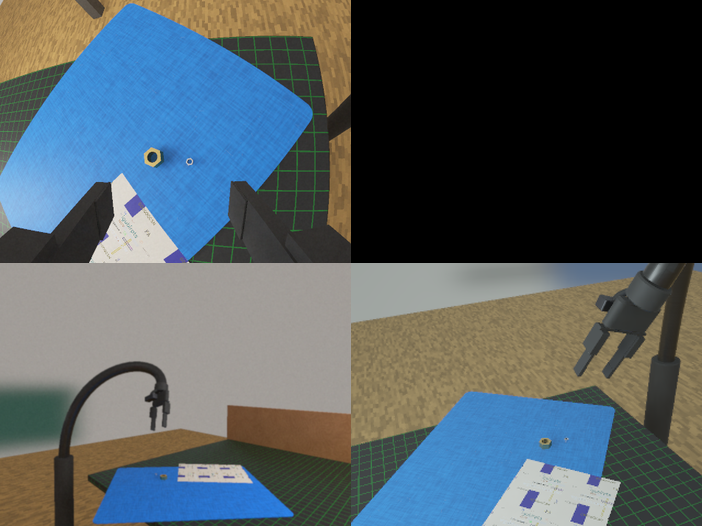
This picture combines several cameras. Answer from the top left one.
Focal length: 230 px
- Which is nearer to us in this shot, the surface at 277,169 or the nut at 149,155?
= surface at 277,169
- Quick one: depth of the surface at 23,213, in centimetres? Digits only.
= 40.0
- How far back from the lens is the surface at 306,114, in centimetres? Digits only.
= 28.3
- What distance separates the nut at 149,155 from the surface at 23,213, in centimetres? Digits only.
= 34.3
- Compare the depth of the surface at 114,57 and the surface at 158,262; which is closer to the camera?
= surface at 158,262
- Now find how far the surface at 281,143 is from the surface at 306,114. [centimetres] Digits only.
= 5.8
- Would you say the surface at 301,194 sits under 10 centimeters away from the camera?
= No.
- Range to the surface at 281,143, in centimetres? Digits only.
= 28.6
